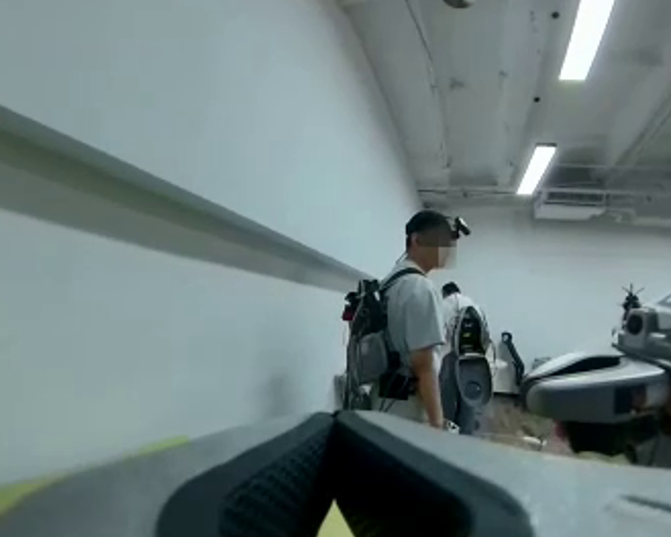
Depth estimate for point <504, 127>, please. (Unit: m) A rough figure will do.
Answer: 2.92 metres.
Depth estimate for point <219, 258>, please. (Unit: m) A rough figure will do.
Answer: 1.06 metres.
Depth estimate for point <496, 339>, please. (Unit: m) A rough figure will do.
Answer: 4.24 metres.
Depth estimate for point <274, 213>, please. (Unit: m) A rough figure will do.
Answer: 1.11 metres.
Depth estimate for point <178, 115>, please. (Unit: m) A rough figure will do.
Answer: 0.68 metres.
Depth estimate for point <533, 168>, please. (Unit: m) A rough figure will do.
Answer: 2.77 metres.
